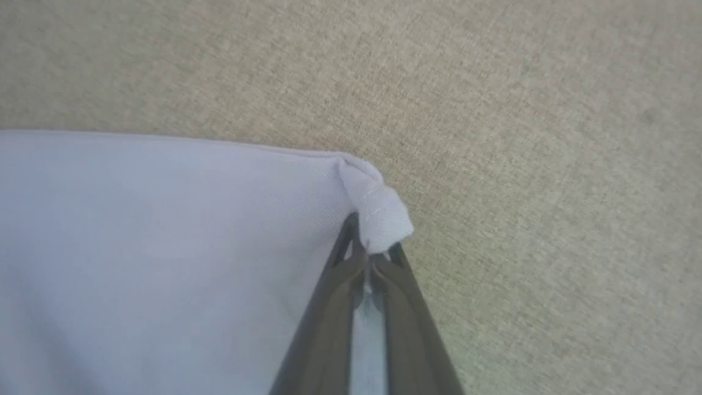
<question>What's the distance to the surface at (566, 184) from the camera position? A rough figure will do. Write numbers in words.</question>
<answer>twelve centimetres</answer>
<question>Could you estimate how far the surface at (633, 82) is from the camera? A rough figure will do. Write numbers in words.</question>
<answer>twelve centimetres</answer>
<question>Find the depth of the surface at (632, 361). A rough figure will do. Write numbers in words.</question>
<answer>twelve centimetres</answer>
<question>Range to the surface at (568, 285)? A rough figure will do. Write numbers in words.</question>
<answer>twelve centimetres</answer>
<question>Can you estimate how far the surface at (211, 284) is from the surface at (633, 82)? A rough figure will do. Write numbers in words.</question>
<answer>nineteen centimetres</answer>
